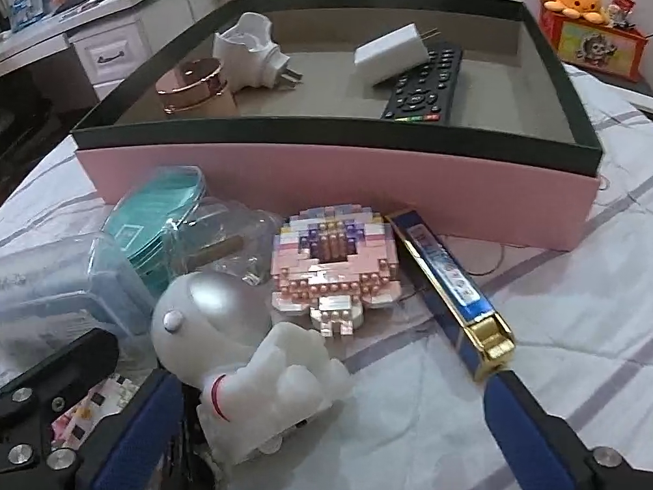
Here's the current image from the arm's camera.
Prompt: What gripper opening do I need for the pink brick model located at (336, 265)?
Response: 5.0 centimeters

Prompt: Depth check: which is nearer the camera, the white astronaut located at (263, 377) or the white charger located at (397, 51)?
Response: the white astronaut

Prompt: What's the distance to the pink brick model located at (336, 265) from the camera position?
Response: 15.7 centimeters

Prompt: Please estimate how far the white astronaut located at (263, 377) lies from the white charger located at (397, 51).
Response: 24.0 centimeters

